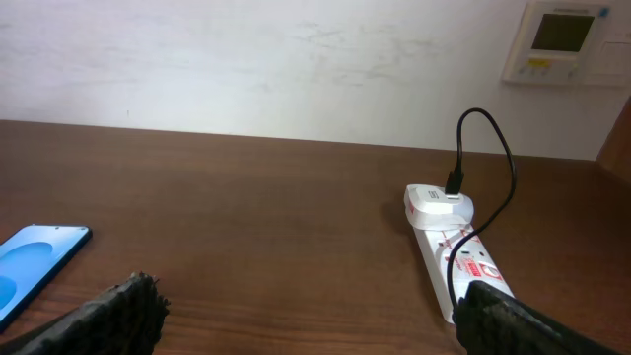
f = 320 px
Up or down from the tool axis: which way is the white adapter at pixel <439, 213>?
down
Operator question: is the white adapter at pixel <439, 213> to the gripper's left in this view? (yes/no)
no
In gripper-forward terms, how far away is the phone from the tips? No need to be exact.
19 centimetres
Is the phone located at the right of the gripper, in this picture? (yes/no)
no
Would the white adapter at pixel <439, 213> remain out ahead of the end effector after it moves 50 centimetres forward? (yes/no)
no
